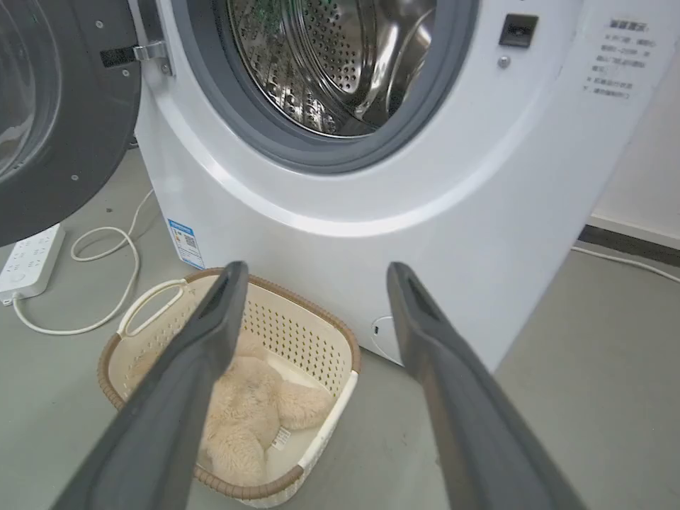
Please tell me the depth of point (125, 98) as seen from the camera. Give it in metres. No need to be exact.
0.42
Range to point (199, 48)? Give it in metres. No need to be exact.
0.41
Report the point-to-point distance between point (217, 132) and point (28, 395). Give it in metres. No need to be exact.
0.53
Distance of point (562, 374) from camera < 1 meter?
yes
